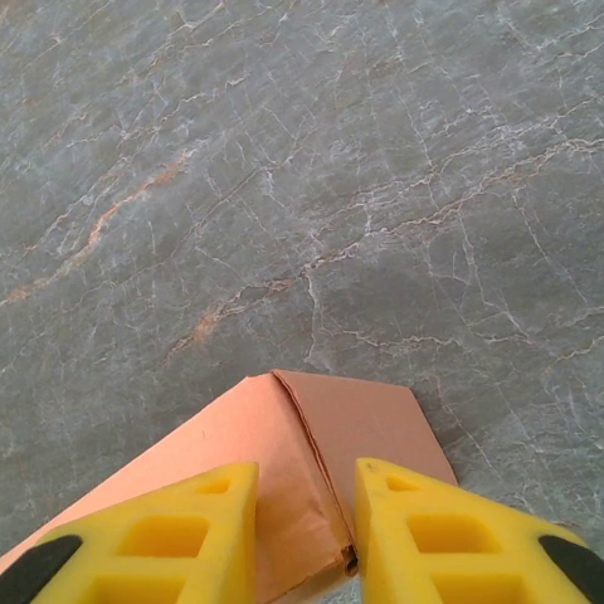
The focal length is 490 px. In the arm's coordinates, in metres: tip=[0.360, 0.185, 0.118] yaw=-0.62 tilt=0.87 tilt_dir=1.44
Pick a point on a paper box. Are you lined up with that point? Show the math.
Paper box: pixel (305, 424)
Where the gripper would land, going straight down: (310, 482)
Error right in the picture ≈ -0.003 m
Error up in the picture ≈ 0.010 m
Picture right, in the arm's axes = (cos(yaw), sin(yaw)) = (cos(-0.62), sin(-0.62)) = (0.814, -0.581)
Picture up, in the arm's axes = (-sin(yaw), cos(yaw)) = (0.581, 0.814)
Move = error right × picture right + error up × picture up = -0.003 × (0.814, -0.581) + 0.010 × (0.581, 0.814) = (0.003, 0.010) m
New position = tip + move = (0.360, 0.185) + (0.003, 0.010) = (0.363, 0.195) m
Length of the move = √(0.003² + 0.010²) = 0.010 m
Lined up (within 0.02 m)? 0.010 < 0.02, so yes
